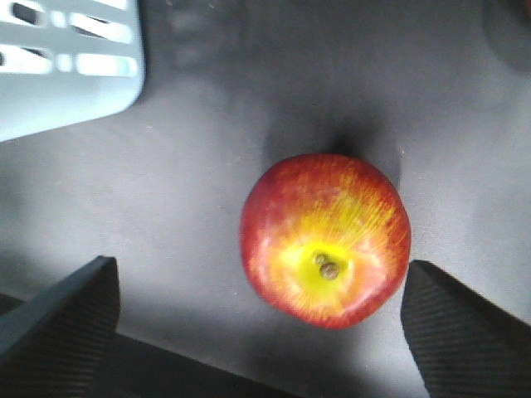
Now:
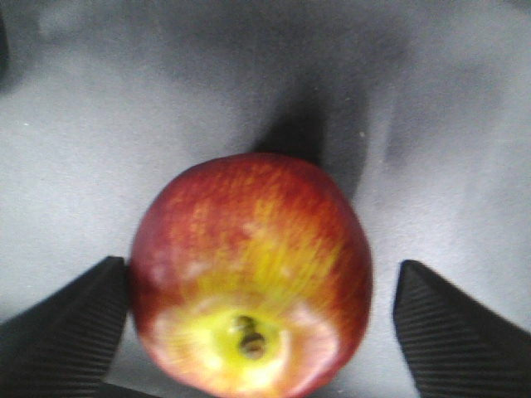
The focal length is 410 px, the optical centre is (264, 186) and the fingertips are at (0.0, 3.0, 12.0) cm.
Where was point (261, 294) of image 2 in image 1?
[342, 230]
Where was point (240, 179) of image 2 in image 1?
[327, 163]
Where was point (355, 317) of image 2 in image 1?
[399, 259]
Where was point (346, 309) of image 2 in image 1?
[394, 251]
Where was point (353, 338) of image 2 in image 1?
[396, 274]
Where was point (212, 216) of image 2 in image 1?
[311, 182]
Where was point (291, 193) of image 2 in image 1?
[363, 173]
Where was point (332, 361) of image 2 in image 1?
[381, 287]
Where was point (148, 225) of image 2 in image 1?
[262, 188]
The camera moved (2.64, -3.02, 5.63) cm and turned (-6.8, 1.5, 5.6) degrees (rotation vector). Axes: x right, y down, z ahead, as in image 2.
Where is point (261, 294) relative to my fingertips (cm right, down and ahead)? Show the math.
Same point in image 1: (342, 230)
Lens distortion: small
With the camera's turn undone = (342, 230) rotated by (6.8, -1.5, -5.6) degrees = (332, 174)
Parallax in y = 174 − 294 = -120 px
Pixels from centre = 174 − 186 = -12 px
Depth = (focal length × move down − pixels from centre × move ahead) ÷ parallax = (410 × (-3.02) − (-12) × 5.63) ÷ (-120) = (-1238.2 − (-67.56)) ÷ (-120) = -1170.64 ÷ (-120) = 9.8 cm
Right of the camera = (x − centre x) × depth ÷ focal length = (261 − 264) × 9.8 ÷ 410 = -0.1 cm
Down from the camera = (y − centre y) × depth ÷ focal length = (294 − 186) × 9.8 ÷ 410 = 2.6 cm
Offset = (right, down, depth) − fingertips = (-0.1, 2.6, 9.8) − (0.0, 3.0, 12.0) = (-0.1, -0.4, -2.2) cm
Between the fingers? maybe
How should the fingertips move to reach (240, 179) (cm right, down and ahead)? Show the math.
Same point in image 1: (327, 163)
Lens distortion: small
With the camera's turn undone = (327, 163) rotated by (6.8, -1.5, -5.6) degrees = (312, 108)
Parallax in x = 312 − 240 = 72 px
Pixels from centre = 312 − 264 = 48 px
Depth = (focal length × move right − pixels from centre × move ahead) ÷ parallax = (410 × 2.64 − 48 × 5.63) ÷ 72 = (1082.4 − 270.24) ÷ 72 = 812.16 ÷ 72 = 11.3 cm
Right of the camera = (x − centre x) × depth ÷ focal length = (240 − 264) × 11.3 ÷ 410 = -0.7 cm
Down from the camera = (y − centre y) × depth ÷ focal length = (179 − 186) × 11.3 ÷ 410 = -0.2 cm
Offset = (right, down, depth) − fingertips = (-0.7, -0.2, 11.3) − (0.0, 3.0, 12.0) = (-0.7, -3.2, -0.7) cm
Between the fingers? no
